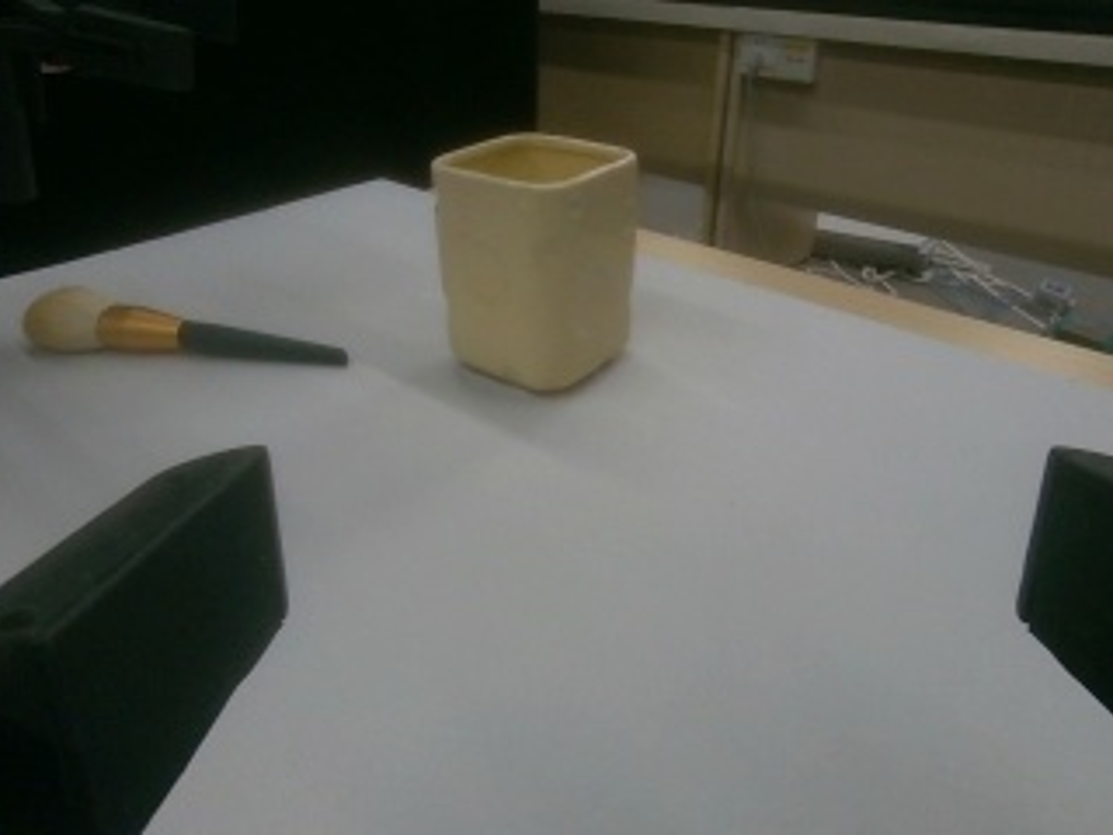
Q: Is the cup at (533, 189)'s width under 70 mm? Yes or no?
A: No.
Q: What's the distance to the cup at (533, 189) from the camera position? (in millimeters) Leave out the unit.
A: 323
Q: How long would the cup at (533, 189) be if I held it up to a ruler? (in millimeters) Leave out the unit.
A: 137
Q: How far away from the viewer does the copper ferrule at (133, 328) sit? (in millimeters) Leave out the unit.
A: 412
